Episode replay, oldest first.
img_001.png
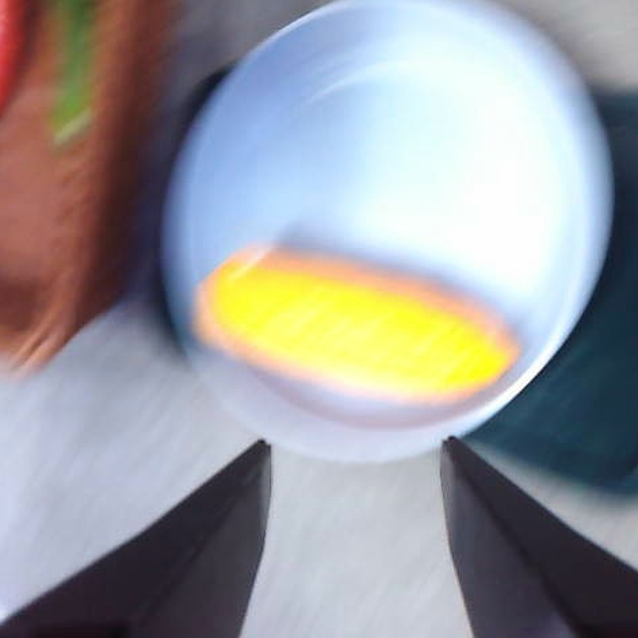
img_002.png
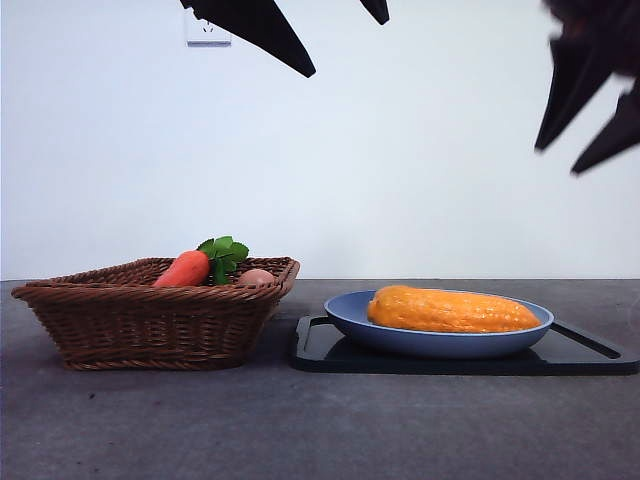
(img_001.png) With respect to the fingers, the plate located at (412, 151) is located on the right.
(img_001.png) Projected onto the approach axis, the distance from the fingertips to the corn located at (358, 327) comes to 5 inches.
